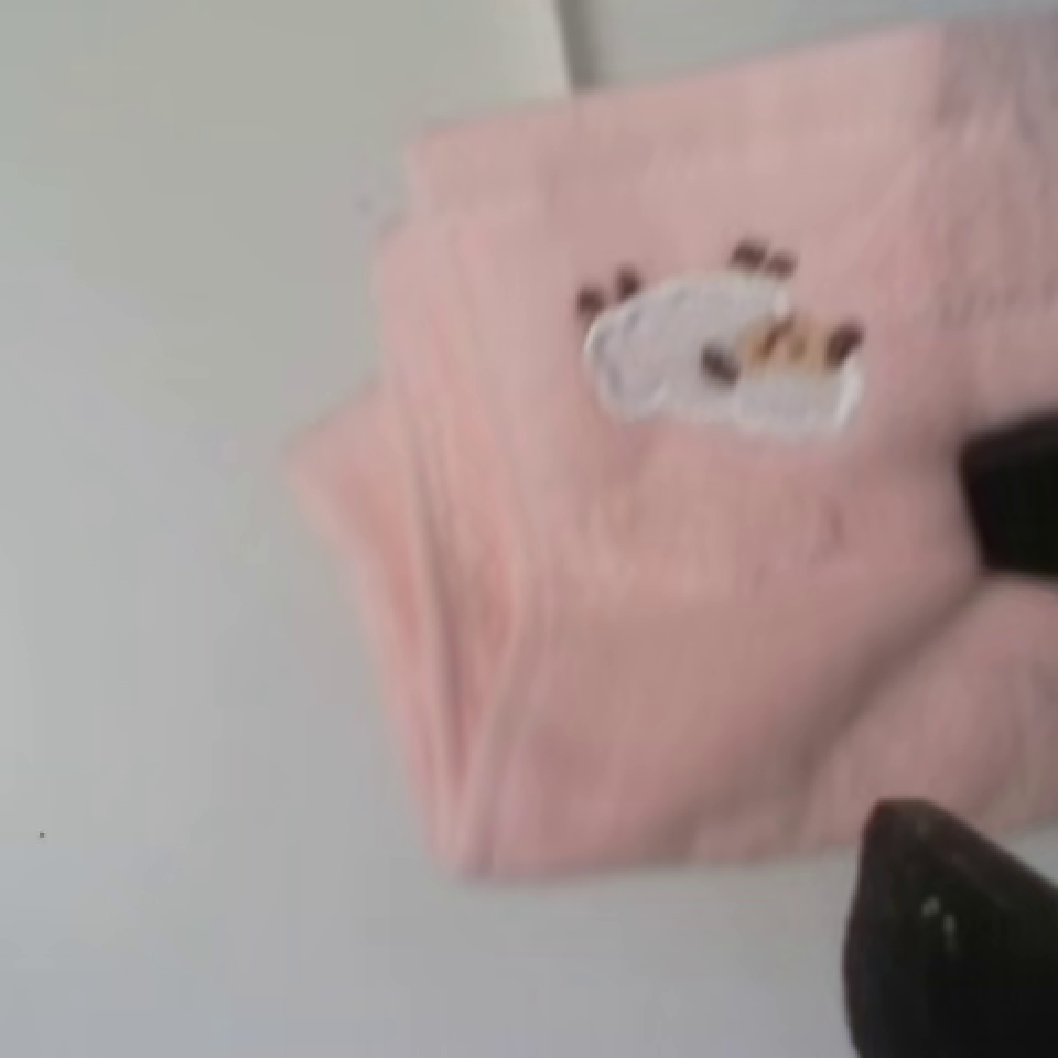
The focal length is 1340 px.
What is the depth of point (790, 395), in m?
0.333
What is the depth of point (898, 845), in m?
0.101
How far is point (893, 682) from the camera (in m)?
0.334
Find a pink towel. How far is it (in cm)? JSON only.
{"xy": [708, 320], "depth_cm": 33.7}
